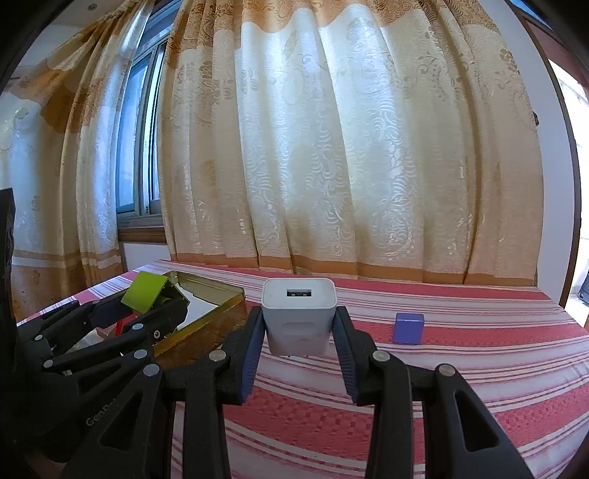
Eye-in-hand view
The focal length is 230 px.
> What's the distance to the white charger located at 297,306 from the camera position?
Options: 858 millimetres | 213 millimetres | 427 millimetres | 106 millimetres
106 millimetres
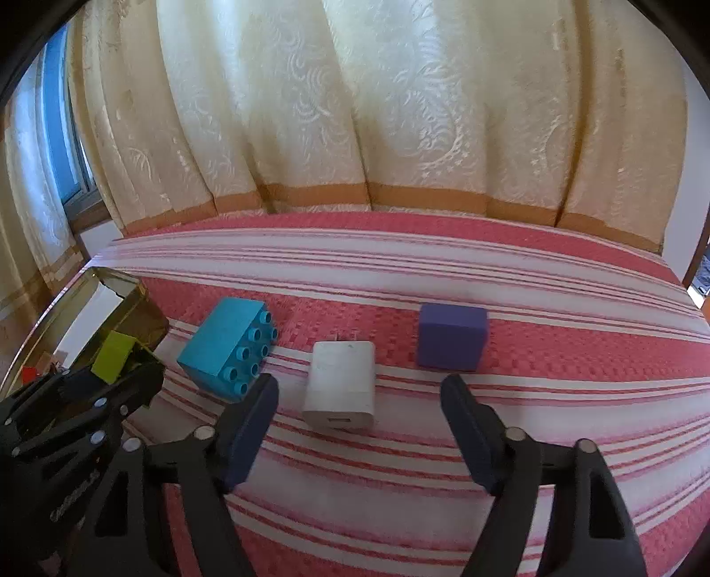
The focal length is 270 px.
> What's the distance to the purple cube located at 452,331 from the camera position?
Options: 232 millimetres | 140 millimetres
140 millimetres
